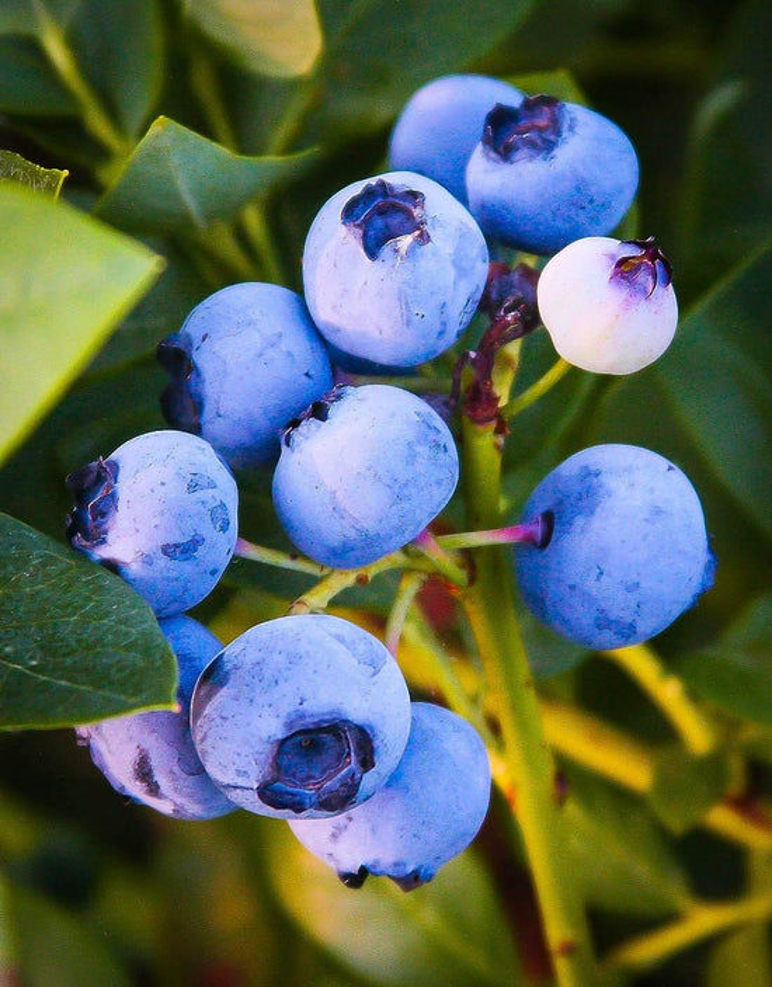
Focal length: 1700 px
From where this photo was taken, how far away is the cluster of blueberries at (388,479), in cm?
I'd estimate 12.4 centimetres.
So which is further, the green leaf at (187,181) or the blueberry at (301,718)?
It would be the green leaf.
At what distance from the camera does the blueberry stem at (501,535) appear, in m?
The camera is 0.137 metres from the blueberry stem at (501,535).
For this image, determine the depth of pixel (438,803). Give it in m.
0.128 metres.
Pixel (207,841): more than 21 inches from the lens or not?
nope
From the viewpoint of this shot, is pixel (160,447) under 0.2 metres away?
yep
